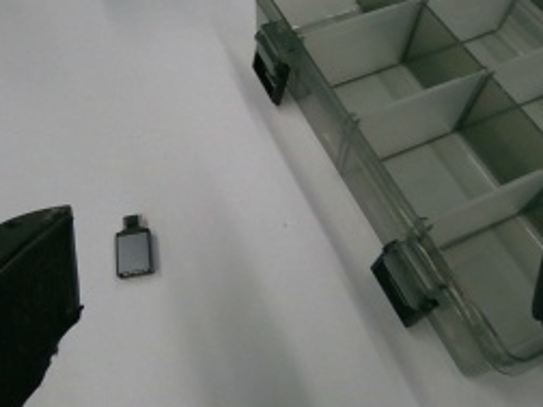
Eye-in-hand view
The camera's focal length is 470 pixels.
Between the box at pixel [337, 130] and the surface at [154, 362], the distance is 114 mm.
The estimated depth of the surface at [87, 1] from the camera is 267 mm.
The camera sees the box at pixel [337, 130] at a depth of 188 mm.
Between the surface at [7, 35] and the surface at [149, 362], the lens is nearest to the surface at [149, 362].
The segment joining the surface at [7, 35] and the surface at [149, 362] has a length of 200 mm.
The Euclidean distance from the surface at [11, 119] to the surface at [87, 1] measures 90 mm.
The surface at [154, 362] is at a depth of 177 mm.
